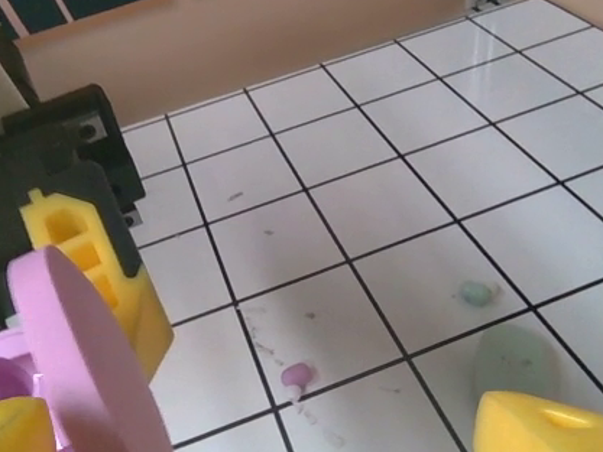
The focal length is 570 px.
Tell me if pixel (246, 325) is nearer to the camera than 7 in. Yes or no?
No

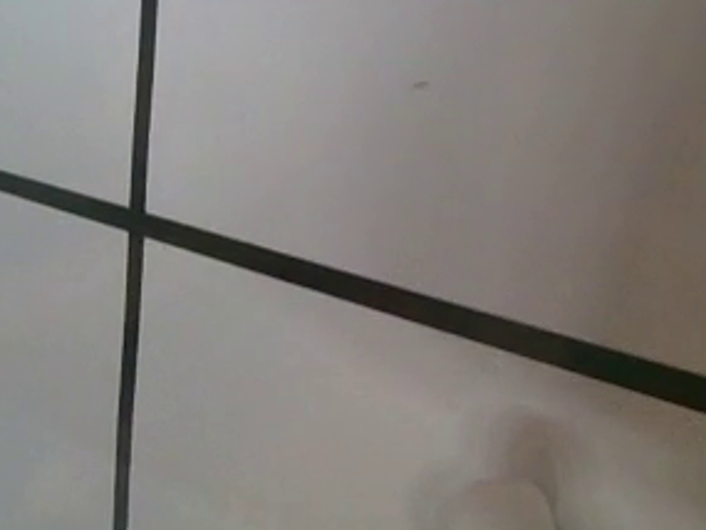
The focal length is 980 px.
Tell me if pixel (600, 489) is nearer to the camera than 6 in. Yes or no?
Yes

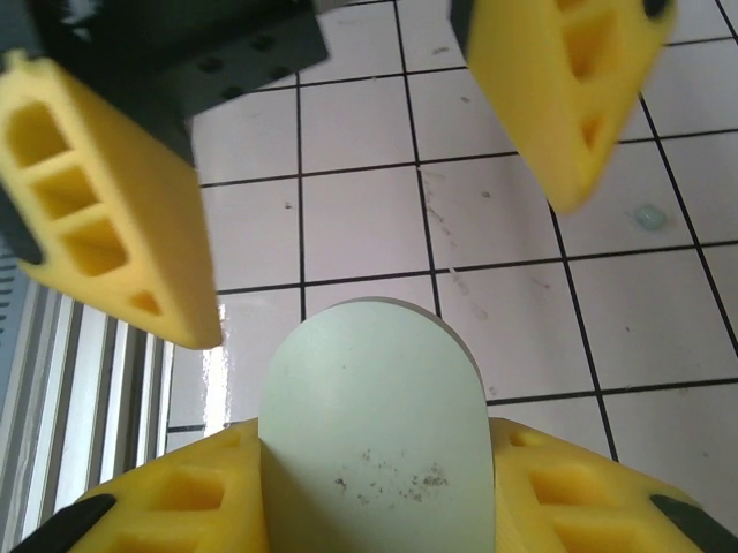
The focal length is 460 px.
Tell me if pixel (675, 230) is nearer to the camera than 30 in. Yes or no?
Yes

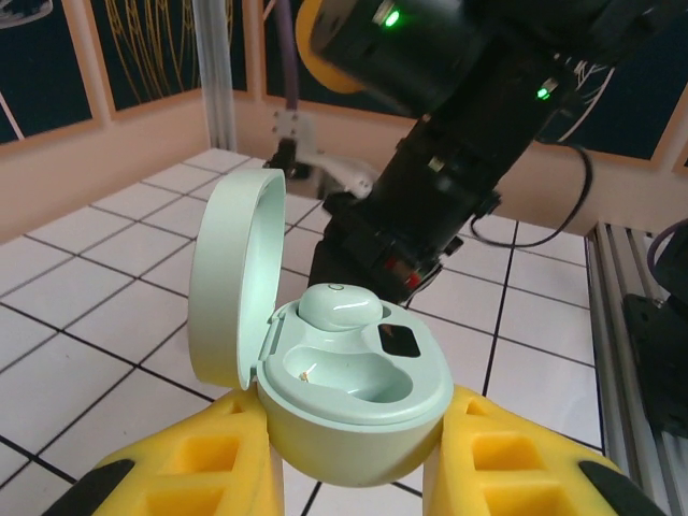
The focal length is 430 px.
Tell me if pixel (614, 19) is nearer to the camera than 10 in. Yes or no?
Yes

